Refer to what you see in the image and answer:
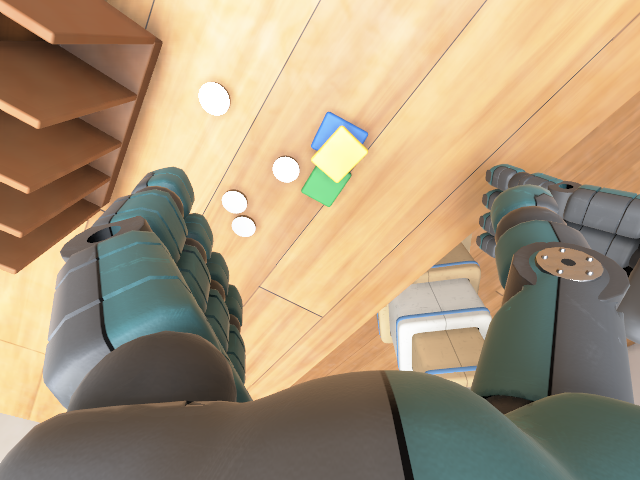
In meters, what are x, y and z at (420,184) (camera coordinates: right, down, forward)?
(0.143, -0.079, 0.413)

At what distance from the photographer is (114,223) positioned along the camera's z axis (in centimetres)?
9.9

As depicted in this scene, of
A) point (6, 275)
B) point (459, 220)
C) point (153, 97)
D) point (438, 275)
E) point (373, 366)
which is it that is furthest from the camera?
point (373, 366)

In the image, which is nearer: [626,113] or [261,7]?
[261,7]

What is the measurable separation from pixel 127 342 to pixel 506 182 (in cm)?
33.7

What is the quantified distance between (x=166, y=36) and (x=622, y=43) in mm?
500

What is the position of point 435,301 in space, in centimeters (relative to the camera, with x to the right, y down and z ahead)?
(34.0, 18.1, 85.7)

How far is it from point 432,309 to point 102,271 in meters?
0.873

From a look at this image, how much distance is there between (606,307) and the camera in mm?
87

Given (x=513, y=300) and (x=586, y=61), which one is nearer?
(x=513, y=300)

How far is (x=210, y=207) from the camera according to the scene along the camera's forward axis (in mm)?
434

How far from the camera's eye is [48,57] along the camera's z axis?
0.912ft

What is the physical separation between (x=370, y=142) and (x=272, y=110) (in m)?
0.130

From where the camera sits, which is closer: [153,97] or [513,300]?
[513,300]

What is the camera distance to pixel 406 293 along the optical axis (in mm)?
903

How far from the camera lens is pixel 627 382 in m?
0.073

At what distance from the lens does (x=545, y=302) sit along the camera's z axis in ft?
0.291

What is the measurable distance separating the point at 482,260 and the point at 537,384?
1.602 metres

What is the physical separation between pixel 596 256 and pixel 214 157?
393 mm

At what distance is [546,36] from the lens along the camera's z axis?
1.040 feet

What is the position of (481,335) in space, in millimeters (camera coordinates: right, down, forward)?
(437, 259, 789)

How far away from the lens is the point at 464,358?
73.7cm

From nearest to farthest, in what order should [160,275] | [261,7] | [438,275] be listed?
[160,275], [261,7], [438,275]
